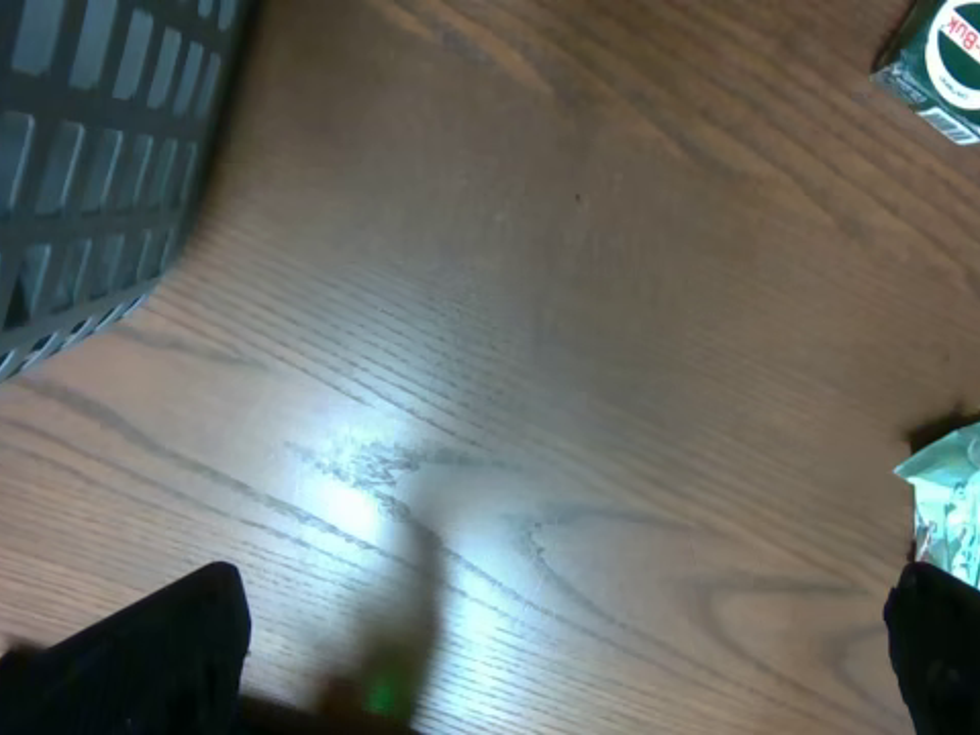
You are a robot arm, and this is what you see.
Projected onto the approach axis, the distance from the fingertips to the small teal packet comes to 25 centimeters.
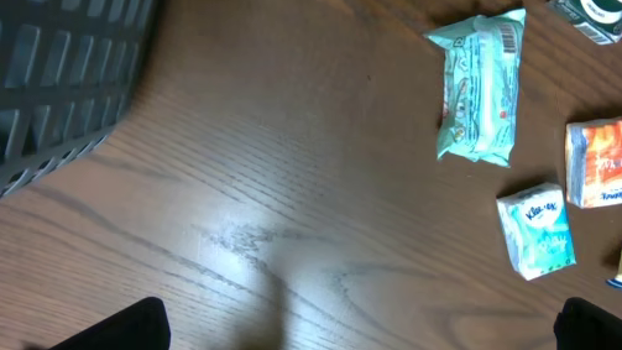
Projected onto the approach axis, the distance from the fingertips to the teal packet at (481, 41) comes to 24 centimeters.
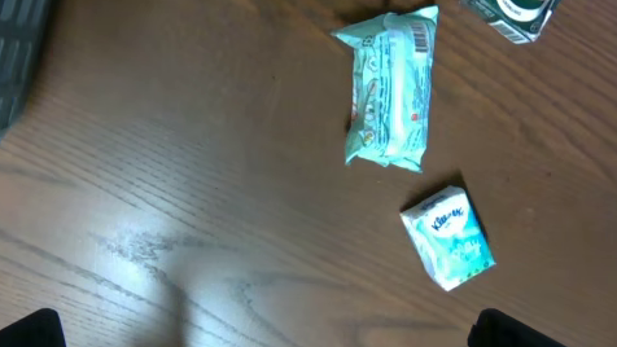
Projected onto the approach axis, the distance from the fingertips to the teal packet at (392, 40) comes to 24 centimeters.
